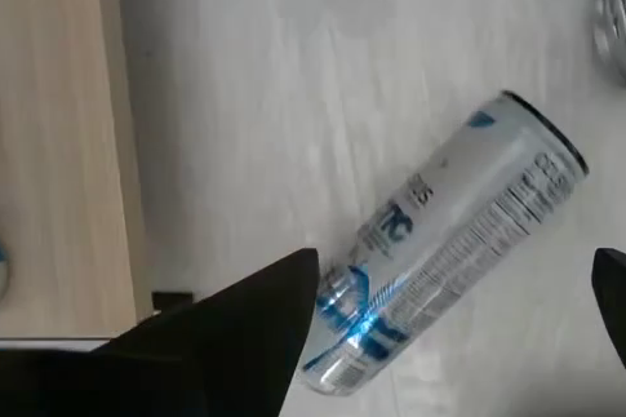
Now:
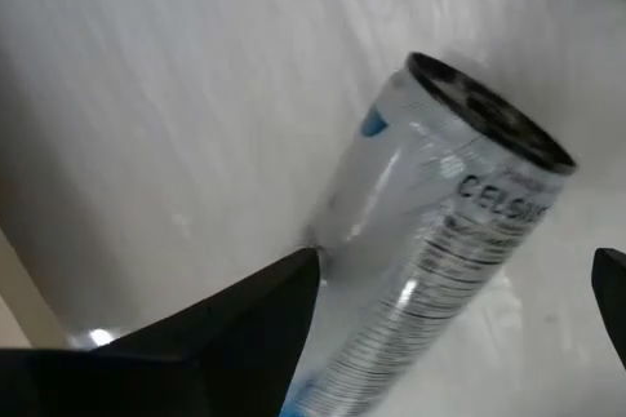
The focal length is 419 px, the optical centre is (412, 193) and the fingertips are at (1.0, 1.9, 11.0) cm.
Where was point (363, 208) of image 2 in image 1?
[466, 166]
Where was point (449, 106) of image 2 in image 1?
[535, 115]
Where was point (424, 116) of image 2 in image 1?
[520, 118]
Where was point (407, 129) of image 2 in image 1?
[508, 123]
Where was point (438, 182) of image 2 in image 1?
[523, 153]
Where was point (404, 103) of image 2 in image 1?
[506, 110]
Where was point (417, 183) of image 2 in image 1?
[510, 152]
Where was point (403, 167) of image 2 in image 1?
[501, 143]
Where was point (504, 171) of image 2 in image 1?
[560, 156]
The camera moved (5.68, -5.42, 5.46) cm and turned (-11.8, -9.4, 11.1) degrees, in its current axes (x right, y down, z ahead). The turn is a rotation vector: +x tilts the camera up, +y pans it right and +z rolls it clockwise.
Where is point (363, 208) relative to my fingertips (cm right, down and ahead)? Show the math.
Same point in image 1: (466, 166)
Lens distortion: small
Corrected for the turn = (466, 166) rotated by (11.8, 9.4, -11.1) degrees = (526, 57)
Disparity in x = 526 − 363 = 163 px
Pixels from centre = 526 − 412 = 114 px
Depth = (focal length × move right − pixels from centre × move ahead) / disparity = (419 × 5.68 − 114 × 5.46) / 163 = (2379.92 − 622.44) / 163 = 1757.48 / 163 = 10.8 cm
Right of the camera = (x − centre x) × depth / focal length = (363 − 412) × 10.8 / 419 = -1.3 cm
Down from the camera = (y − centre y) × depth / focal length = (208 − 193) × 10.8 / 419 = 0.4 cm
Offset = (right, down, depth) − fingertips = (-1.3, 0.4, 10.8) − (1.0, 1.9, 11.0) = (-2.3, -1.5, -0.2) cm
Between the fingers? maybe
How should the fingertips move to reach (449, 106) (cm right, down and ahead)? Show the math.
Same point in image 1: (535, 115)
Lens distortion: small
Corrected for the turn = (535, 115) rotated by (11.8, 9.4, -11.1) degrees = (597, -21)
Disparity in x = 597 − 449 = 148 px
Pixels from centre = 597 − 412 = 185 px
Depth = (focal length × move right − pixels from centre × move ahead) / disparity = (419 × 5.68 − 185 × 5.46) / 148 = (2379.92 − 1010.1) / 148 = 1369.82 / 148 = 9.3 cm
Right of the camera = (x − centre x) × depth / focal length = (449 − 412) × 9.3 / 419 = 0.8 cm
Down from the camera = (y − centre y) × depth / focal length = (106 − 193) × 9.3 / 419 = -1.9 cm
Offset = (right, down, depth) − fingertips = (0.8, -1.9, 9.3) − (1.0, 1.9, 11.0) = (-0.2, -3.8, -1.7) cm
Between the fingers? no
